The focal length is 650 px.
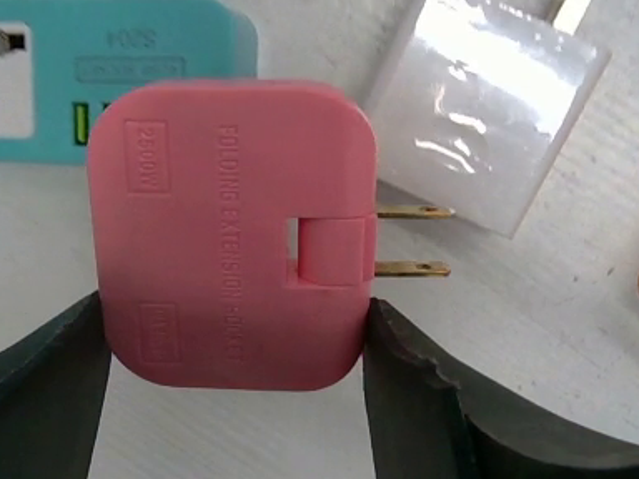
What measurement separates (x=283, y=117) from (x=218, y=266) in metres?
0.033

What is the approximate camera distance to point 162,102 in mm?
122

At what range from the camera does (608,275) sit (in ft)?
0.697

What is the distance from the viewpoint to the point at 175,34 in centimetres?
18.0

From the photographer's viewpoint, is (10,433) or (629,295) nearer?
(10,433)

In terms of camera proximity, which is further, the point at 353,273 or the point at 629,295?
the point at 629,295

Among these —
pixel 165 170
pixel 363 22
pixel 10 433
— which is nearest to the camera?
pixel 10 433

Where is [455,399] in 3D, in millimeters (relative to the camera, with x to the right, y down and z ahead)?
(18, 22, 91)

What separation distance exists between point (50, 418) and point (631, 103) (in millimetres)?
183

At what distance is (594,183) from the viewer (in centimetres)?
20.8

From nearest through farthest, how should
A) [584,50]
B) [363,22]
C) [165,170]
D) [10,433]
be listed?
[10,433] → [165,170] → [584,50] → [363,22]

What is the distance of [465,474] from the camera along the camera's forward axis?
8.0 cm

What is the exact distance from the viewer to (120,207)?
12.8 cm

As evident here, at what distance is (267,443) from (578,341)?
0.112 metres

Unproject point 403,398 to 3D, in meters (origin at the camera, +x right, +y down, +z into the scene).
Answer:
(0.014, 0.027, 0.111)

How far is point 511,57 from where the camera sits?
0.578 feet

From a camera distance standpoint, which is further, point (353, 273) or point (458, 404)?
point (353, 273)

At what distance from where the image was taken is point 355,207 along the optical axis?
0.426 ft

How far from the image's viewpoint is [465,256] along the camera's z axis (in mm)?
216

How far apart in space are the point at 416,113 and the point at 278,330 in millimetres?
77

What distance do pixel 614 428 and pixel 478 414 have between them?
16.0 centimetres

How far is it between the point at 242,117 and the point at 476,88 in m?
0.081

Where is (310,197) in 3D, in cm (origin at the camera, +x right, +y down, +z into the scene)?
(-0.2, -0.8, 12.8)
